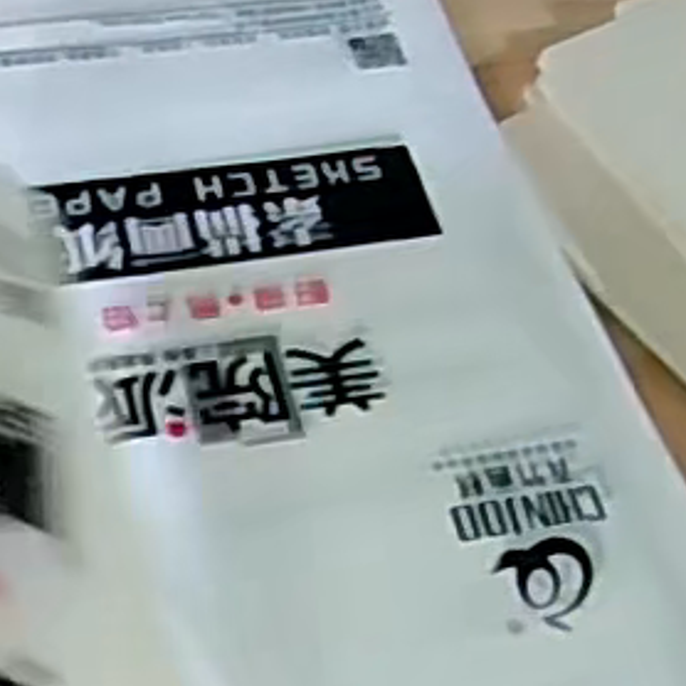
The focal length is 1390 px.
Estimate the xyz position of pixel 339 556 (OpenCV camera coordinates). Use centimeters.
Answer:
(-0.2, 10.5, 68.0)

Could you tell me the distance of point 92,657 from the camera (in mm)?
563

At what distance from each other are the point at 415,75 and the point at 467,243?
0.137 meters

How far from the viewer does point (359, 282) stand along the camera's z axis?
0.776m

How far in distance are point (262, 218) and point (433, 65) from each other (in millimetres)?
165

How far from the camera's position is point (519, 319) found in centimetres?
76.6

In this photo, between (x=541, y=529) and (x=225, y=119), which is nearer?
(x=541, y=529)

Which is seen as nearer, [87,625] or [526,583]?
[87,625]

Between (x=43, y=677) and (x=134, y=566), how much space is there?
11.4 cm

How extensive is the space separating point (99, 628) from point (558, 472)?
0.864ft

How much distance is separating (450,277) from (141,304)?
0.172 m

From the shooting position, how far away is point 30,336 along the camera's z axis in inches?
24.73

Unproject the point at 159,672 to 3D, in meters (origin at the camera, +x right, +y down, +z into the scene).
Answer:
(-0.075, 0.136, 0.565)

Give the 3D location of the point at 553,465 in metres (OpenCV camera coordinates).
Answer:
(0.107, 0.063, 0.720)

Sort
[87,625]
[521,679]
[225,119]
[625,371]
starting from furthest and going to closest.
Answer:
[225,119]
[625,371]
[521,679]
[87,625]

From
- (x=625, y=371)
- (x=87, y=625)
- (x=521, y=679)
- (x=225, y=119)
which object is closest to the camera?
(x=87, y=625)

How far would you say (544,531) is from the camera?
2.287ft

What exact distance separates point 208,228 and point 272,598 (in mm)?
229

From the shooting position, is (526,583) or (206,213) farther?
(206,213)

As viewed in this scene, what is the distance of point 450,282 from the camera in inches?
30.65

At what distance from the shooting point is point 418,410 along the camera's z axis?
0.727 m

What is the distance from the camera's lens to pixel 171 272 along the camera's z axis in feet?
2.513

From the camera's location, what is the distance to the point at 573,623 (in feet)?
2.190
